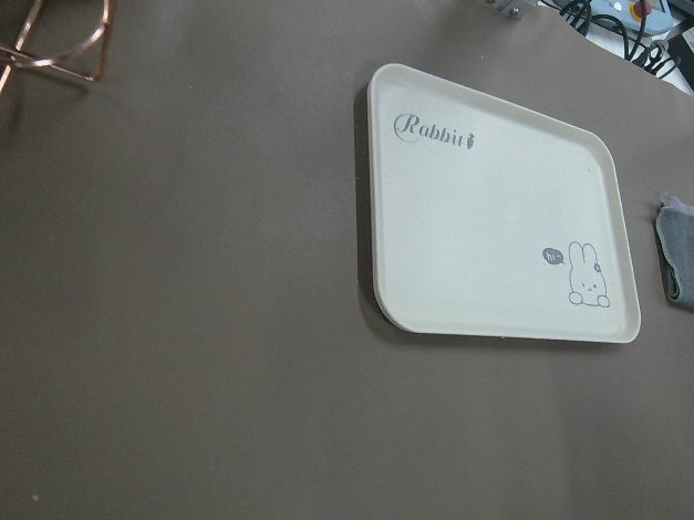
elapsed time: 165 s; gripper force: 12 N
Of the tray at (x=489, y=250) and the surface at (x=540, y=54), which lies nearer to the camera? Use a full sentence.
Between the surface at (x=540, y=54) and the tray at (x=489, y=250), the nearer to the camera turns out to be the tray at (x=489, y=250).

Is it the case that the surface at (x=488, y=468) lies farther from the camera than the surface at (x=599, y=128)?
nope

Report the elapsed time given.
165 s

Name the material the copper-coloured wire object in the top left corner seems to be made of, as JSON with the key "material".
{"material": "metal"}

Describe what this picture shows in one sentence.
A white rectangular tray with a rabbit drawing and the word "Rabbit" lies on a grey-brown table, with a folded grey cloth at the right edge, part of a metal wire stand at the top left, and cables at the top right.

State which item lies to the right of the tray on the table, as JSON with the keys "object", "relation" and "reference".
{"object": "grey cloth", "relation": "to the right of", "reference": "tray"}

